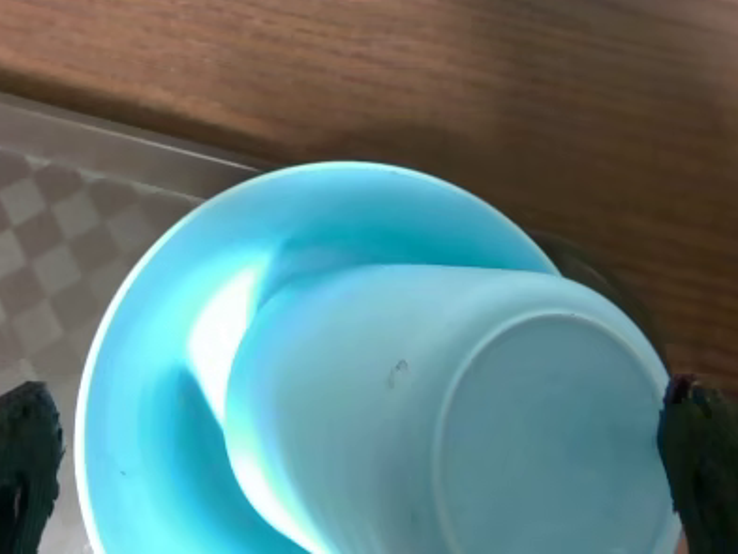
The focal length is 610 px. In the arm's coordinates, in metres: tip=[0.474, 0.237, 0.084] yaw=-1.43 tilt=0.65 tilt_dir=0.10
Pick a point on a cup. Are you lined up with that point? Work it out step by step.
Cup: at (445, 391)
Going straight down, the gripper lands at: (336, 396)
Gap right in the image ≈ 0.014 m
Gap up in the image ≈ 0.008 m
Image right, in the arm's axes = (cos(yaw), sin(yaw)) = (cos(-1.43), sin(-1.43)) = (0.140, -0.990)
Image up, in the arm's axes = (-sin(yaw), cos(yaw)) = (0.990, 0.140)
Move = gap right × image right + gap up × image up = 0.014 × (0.140, -0.990) + 0.008 × (0.990, 0.140) = (0.010, -0.013) m
Target = tip + move = (0.474, 0.237) + (0.010, -0.013) = (0.484, 0.224) m
Length of the move = √(0.010² + (-0.013)²) = 0.016 m
Lined up (within 0.02 m)? 0.016 < 0.02, so yes
